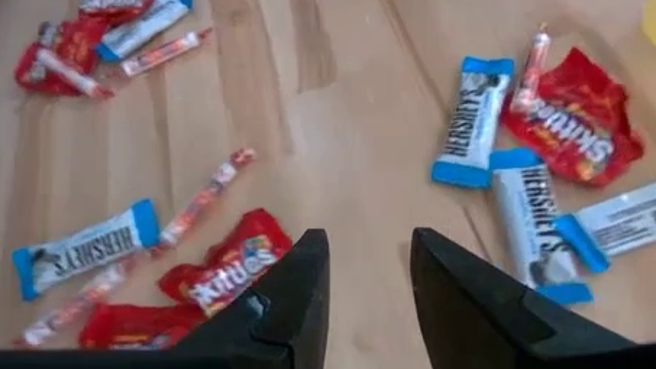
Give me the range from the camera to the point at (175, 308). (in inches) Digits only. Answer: 10.8
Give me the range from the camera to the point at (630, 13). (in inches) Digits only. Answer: 12.4
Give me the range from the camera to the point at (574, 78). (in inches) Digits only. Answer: 11.4
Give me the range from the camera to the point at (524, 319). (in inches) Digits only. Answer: 2.5
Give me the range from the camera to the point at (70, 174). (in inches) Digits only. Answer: 13.4
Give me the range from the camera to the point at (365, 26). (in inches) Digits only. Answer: 14.0
